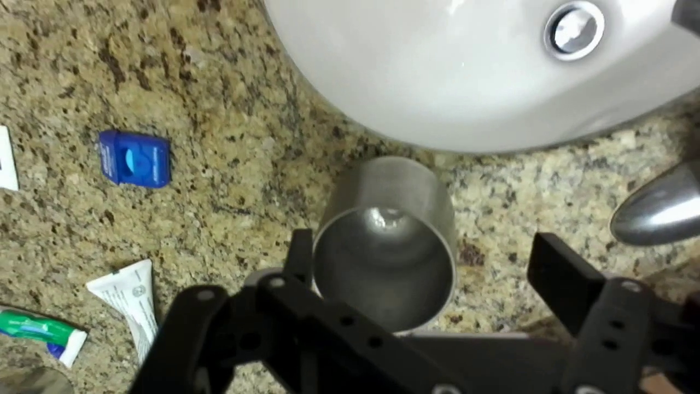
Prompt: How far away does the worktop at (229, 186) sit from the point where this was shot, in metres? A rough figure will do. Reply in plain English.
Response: The camera sees the worktop at (229, 186) at a depth of 0.33 metres.

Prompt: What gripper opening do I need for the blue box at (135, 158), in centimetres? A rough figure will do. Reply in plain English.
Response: The physical width of the blue box at (135, 158) comes out to 5 centimetres.

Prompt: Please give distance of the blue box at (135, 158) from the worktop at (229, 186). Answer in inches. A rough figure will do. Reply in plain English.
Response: The direct distance between the blue box at (135, 158) and the worktop at (229, 186) works out to 3 inches.

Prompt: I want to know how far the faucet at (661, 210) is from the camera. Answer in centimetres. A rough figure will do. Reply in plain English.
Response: Relative to the camera, the faucet at (661, 210) sits at a depth of 27 centimetres.

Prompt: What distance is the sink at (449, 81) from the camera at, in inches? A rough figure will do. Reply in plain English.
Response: Seen from the camera, the sink at (449, 81) lies at a depth of 11 inches.

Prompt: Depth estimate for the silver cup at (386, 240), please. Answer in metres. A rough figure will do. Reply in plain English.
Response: The silver cup at (386, 240) appears at a camera distance of 0.30 metres.

